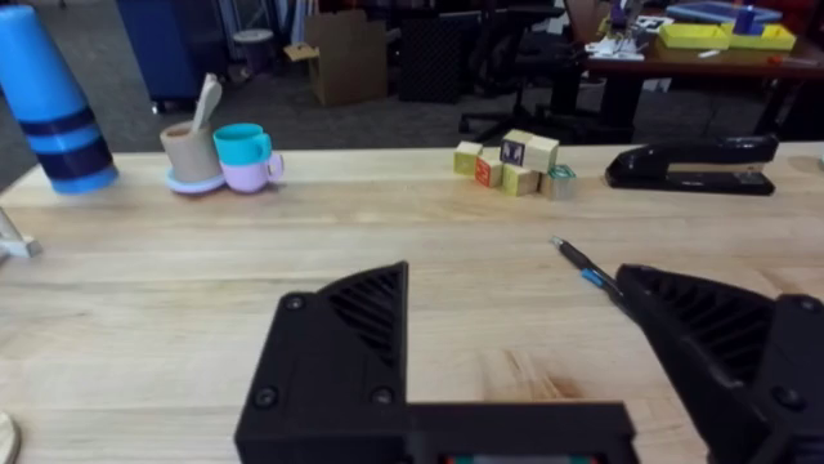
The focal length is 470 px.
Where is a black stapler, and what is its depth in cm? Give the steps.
Position in the image: (716, 166)
Endpoints: (616, 158), (763, 165)
Apparent span = sqrt((763 - 616)**2 + (165 - 158)**2) = 147 px
Actual span ~ 16.4 cm
Depth = focal length * actual span / apparent span = 470 * 16.4 / 147 = 52.4 cm
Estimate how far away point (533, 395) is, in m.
0.34
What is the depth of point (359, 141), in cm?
281.1
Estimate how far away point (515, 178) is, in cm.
54.6
